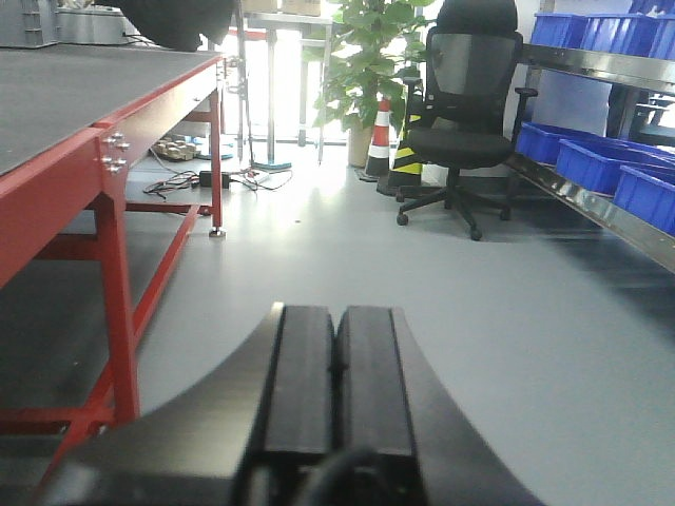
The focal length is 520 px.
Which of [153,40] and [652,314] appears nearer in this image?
[652,314]

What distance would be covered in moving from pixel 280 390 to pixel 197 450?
2.3cm

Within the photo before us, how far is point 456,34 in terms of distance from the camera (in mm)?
2814

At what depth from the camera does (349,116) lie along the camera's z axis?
3.495 meters

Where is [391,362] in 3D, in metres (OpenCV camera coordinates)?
(0.013, 0.027, 0.102)

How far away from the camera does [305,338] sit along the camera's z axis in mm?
107

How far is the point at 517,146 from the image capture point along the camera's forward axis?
2.814 metres

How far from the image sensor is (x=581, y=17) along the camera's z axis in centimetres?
232.7

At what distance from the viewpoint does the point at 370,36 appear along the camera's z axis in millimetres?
3203

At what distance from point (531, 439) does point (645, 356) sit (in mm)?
652

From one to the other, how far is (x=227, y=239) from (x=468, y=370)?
1.259m

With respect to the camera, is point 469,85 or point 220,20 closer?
point 220,20

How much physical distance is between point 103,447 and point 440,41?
3.024 m

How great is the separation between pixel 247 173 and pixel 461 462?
327.0cm

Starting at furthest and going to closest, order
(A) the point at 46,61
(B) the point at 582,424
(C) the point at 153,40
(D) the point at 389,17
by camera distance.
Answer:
(D) the point at 389,17 → (C) the point at 153,40 → (A) the point at 46,61 → (B) the point at 582,424

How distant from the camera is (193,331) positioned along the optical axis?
1.689 meters

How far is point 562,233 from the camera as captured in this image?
2.694 meters

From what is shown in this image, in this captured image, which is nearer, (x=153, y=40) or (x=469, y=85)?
(x=153, y=40)

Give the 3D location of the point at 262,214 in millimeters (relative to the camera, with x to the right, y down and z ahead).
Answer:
(-342, -65, 2721)

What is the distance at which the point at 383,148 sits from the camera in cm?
335.7

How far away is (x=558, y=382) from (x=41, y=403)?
1447 millimetres

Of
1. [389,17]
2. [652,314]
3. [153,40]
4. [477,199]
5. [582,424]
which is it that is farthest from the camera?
[389,17]

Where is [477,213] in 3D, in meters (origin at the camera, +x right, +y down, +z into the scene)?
(0.836, -0.075, 2.902)
